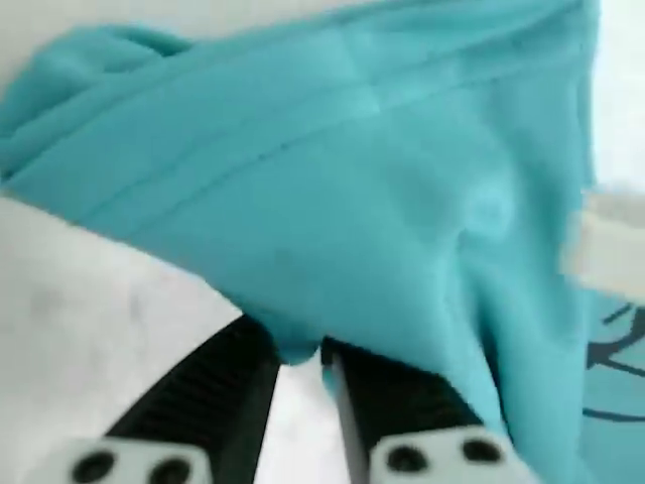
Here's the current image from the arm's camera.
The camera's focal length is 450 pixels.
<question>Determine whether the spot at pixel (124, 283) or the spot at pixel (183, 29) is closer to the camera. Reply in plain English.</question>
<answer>Of the spot at pixel (124, 283) and the spot at pixel (183, 29), the shallower in depth is the spot at pixel (183, 29).</answer>
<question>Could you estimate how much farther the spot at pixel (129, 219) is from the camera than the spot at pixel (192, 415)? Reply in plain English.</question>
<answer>The depth of the spot at pixel (129, 219) exceeds that of the spot at pixel (192, 415) by 32mm.</answer>
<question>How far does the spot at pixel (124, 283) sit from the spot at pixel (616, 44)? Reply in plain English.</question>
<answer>The spot at pixel (124, 283) lies at a distance from the spot at pixel (616, 44) of about 142mm.</answer>
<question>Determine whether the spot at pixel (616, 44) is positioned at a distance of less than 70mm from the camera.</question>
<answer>No</answer>
